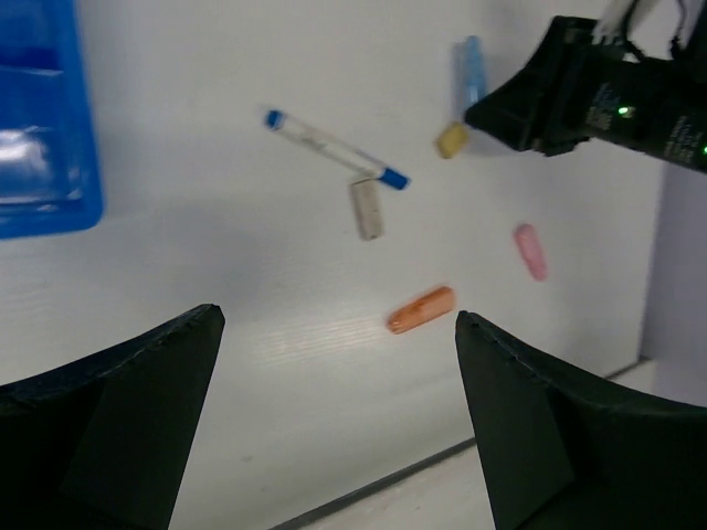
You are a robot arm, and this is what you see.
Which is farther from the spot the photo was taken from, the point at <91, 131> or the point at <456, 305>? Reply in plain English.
Given the point at <91, 131> and the point at <456, 305>, the farther one from the lens is the point at <456, 305>.
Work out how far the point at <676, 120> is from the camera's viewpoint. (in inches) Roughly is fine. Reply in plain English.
The distance between the camera and the point at <676, 120> comes out to 11 inches.
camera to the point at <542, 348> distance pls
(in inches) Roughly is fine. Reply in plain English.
The distance between the lens and the point at <542, 348> is 24 inches.
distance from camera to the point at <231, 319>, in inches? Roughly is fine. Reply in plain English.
Measured from the camera, the point at <231, 319> is 14 inches away.
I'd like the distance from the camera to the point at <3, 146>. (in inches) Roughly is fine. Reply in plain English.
Relative to the camera, the point at <3, 146> sits at a depth of 10 inches.
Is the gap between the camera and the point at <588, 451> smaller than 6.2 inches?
Yes.
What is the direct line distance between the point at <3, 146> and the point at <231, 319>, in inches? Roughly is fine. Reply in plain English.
The point at <3, 146> and the point at <231, 319> are 7 inches apart.
